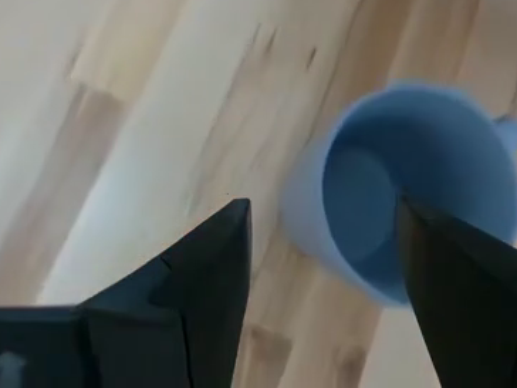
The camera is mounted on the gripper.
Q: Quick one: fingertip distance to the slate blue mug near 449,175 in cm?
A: 13.2
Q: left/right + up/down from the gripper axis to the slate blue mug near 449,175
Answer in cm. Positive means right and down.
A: [7.1, 3.7]
